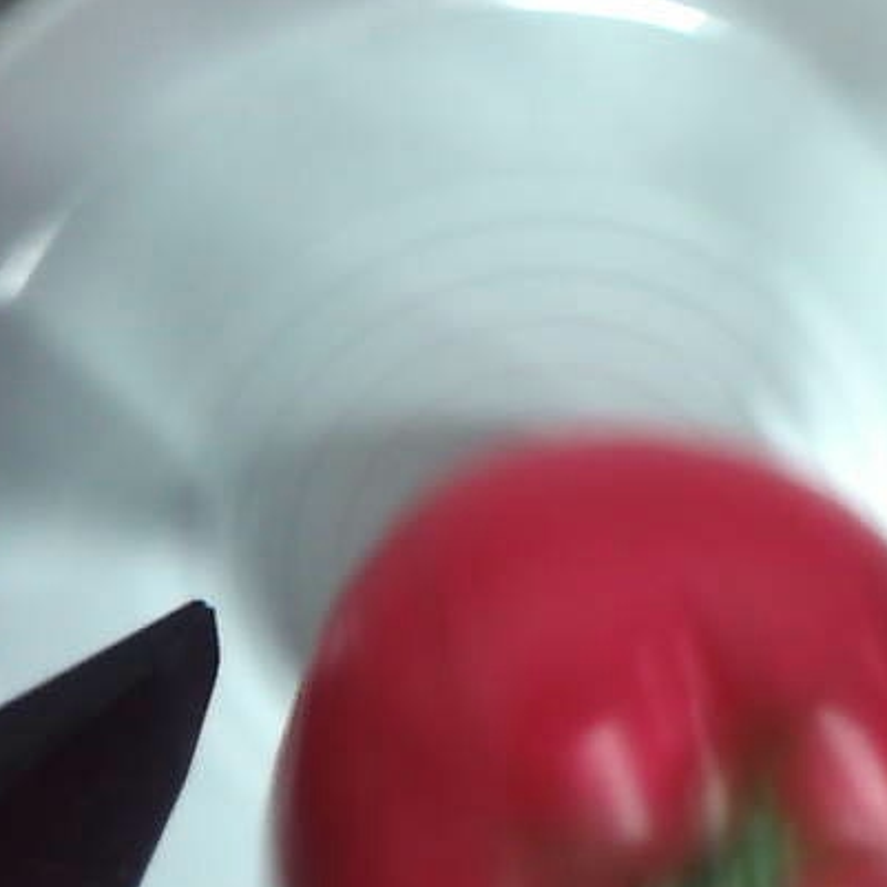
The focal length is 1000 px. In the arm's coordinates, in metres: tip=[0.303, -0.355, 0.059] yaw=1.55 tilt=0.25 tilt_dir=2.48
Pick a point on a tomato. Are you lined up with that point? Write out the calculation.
Tomato: pixel (644, 691)
Where the gripper would land: (601, 623)
Offset right in the picture ≈ 0.001 m
Offset up in the picture ≈ 0.001 m
Picture right, in the arm's axes = (cos(yaw), sin(yaw)) = (cos(1.55), sin(1.55)) = (0.021, 1.000)
Picture up, in the arm's axes = (-sin(yaw), cos(yaw)) = (-1.000, 0.021)
Move = offset right · picture right + offset up · picture up = 0.001 · (0.021, 1.000) + 0.001 · (-1.000, 0.021) = (-0.001, 0.001) m
Target = tip + move = (0.303, -0.355) + (-0.001, 0.001) = (0.302, -0.354) m
Distance to move = √((-0.001)² + 0.001²) = 0.001 m
Lined up (within 0.02 m)? 0.001 < 0.02, so yes
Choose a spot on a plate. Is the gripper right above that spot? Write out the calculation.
Plate: pixel (536, 182)
Where the gripper would land: (601, 623)
Offset right in the picture ≈ -0.005 m
Offset up in the picture ≈ 0.054 m
Picture right, in the arm's axes = (cos(yaw), sin(yaw)) = (cos(1.55), sin(1.55)) = (0.021, 1.000)
Picture up, in the arm's axes = (-sin(yaw), cos(yaw)) = (-1.000, 0.021)
Move = offset right · picture right + offset up · picture up = -0.005 · (0.021, 1.000) + 0.054 · (-1.000, 0.021) = (-0.054, -0.004) m
Target = tip + move = (0.303, -0.355) + (-0.054, -0.004) = (0.249, -0.359) m
Distance to move = √((-0.054)² + (-0.004)²) = 0.054 m
Lined up (within 0.02 m)? 0.054 ≥ 0.02, so no
